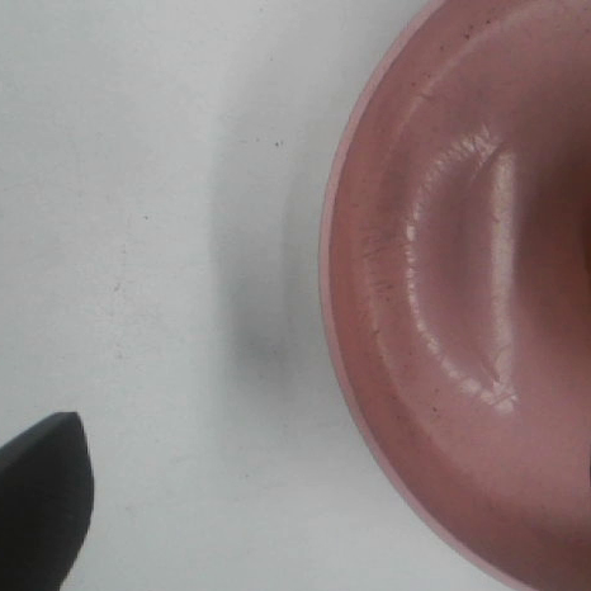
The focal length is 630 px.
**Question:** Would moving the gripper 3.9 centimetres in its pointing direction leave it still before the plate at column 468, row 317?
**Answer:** yes

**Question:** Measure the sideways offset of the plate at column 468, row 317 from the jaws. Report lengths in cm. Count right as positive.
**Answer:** 4.7

